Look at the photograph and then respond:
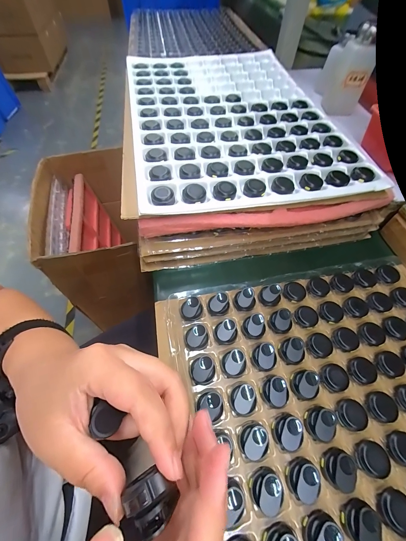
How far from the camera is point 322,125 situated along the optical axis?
399 millimetres

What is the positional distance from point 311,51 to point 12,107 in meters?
2.277

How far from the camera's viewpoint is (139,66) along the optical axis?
499 mm

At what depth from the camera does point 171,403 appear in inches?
5.81

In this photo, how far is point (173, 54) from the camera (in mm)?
547

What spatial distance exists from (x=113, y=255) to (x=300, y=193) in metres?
0.416

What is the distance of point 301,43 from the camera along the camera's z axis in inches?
37.49

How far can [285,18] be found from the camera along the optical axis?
505mm

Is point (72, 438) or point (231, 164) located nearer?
point (72, 438)

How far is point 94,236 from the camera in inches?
28.87

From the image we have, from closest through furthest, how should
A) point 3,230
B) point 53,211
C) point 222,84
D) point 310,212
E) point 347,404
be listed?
point 347,404 → point 310,212 → point 222,84 → point 53,211 → point 3,230

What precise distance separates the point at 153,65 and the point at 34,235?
1.538ft

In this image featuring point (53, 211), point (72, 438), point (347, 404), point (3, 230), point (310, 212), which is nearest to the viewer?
point (72, 438)

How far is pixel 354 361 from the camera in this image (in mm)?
274

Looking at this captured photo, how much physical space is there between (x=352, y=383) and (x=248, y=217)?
23.0 centimetres

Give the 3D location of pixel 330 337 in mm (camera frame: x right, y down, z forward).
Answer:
(159, 83, 289)

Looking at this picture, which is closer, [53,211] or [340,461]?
[340,461]

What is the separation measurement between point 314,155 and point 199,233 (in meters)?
0.220

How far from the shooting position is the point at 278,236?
13.48 inches

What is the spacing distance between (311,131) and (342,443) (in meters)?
0.443

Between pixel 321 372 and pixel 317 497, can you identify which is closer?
pixel 317 497

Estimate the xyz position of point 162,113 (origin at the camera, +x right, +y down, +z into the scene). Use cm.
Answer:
(-7.0, -27.5, 40.4)

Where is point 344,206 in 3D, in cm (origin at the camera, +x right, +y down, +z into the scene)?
(20.0, -9.1, 32.7)
